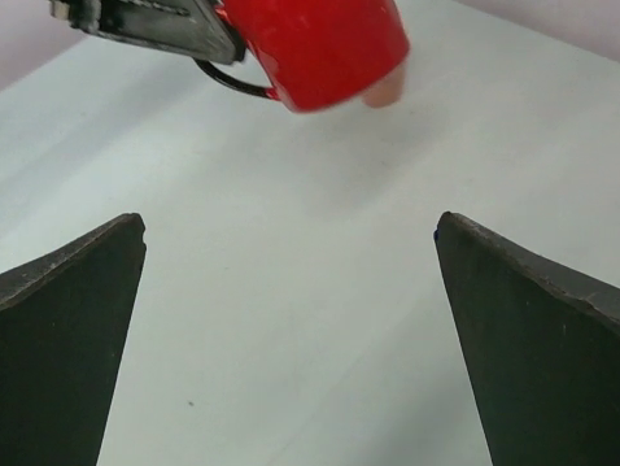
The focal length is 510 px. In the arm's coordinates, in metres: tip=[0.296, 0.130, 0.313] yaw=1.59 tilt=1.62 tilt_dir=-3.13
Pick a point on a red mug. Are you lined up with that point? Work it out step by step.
Red mug: at (311, 8)
Going straight down, the gripper lands at: (365, 459)
Error right in the picture ≈ 0.009 m (measured in the arm's xy plane; from this camera angle, the point appears left of the landing spot)
Error up in the picture ≈ 0.141 m
Picture right, in the arm's axes = (cos(yaw), sin(yaw)) = (cos(1.59), sin(1.59)) = (-0.019, 1.000)
Picture up, in the arm's axes = (-sin(yaw), cos(yaw)) = (-1.000, -0.019)
Move = error right * picture right + error up * picture up = 0.009 * (-0.019, 1.000) + 0.141 * (-1.000, -0.019) = (-0.141, 0.006) m
Goal = tip + move = (0.296, 0.130) + (-0.141, 0.006) = (0.155, 0.136) m
Distance to move = sqrt((-0.141)^2 + 0.006^2) = 0.141 m
Lined up (within 0.02 m)? 0.141 >= 0.02, so no
